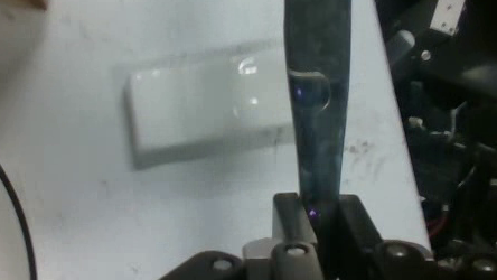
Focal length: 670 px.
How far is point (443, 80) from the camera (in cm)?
58.3
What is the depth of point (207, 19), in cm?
26.6
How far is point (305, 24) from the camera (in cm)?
18.0
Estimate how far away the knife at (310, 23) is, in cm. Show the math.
Actual size ≈ 1.7 cm
Edges: (285, 23), (351, 24)
Size in pixels = √((351 − 285)² + (24 − 23)²) = 66 px
Distance = focal length × actual size ÷ size in pixels = 670 × 1.7 ÷ 66 = 17.3 cm
